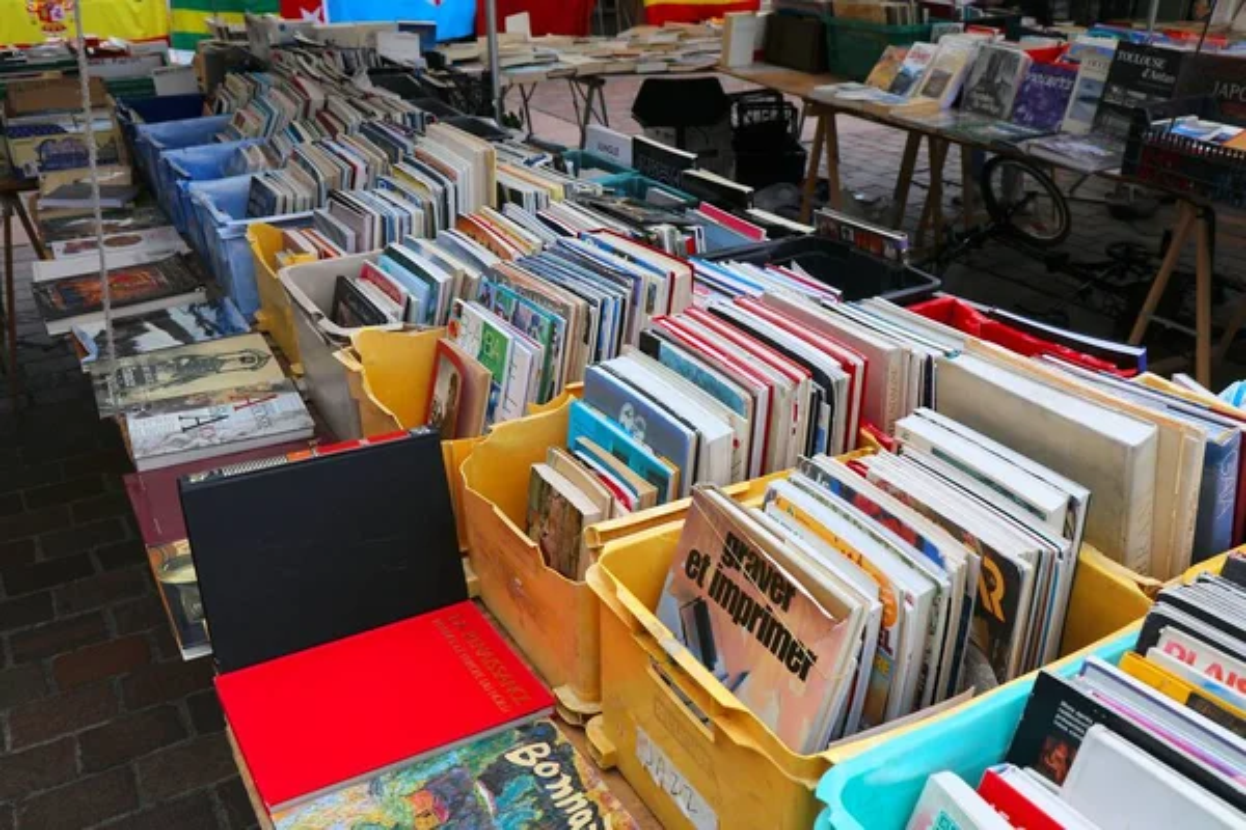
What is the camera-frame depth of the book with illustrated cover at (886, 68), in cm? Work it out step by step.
Opposite edges: (898, 45), (875, 87)
Physical span across the line of sight ≈ 24.6 cm
Span in pixels = √((898 − 875)² + (87 − 45)²) = 48 px
Focal length ≈ 1020 px
Distance = focal length × physical span ÷ span in pixels = 1020 × 24.6 ÷ 48 = 522.8 cm
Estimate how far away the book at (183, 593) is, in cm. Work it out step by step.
Opposite edges: (166, 543), (196, 659)
Physical span across the line of sight ≈ 19.9 cm
Span in pixels = √((196 − 166)² + (659 − 543)²) = 120 px
Distance = focal length × physical span ÷ span in pixels = 1020 × 19.9 ÷ 120 = 169.2 cm
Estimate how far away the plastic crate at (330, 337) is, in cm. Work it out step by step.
Opposite edges: (324, 259), (355, 438)
Physical span across the line of sight ≈ 38.4 cm
Span in pixels = √((355 − 324)² + (438 − 259)²) = 182 px
Distance = focal length × physical span ÷ span in pixels = 1020 × 38.4 ÷ 182 = 215.2 cm
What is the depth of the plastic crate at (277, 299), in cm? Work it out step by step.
Opposite edges: (279, 226), (296, 375)
Physical span across the line of sight ≈ 37.0 cm
Span in pixels = √((296 − 279)² + (375 − 226)²) = 150 px
Distance = focal length × physical span ÷ span in pixels = 1020 × 37.0 ÷ 150 = 251.6 cm
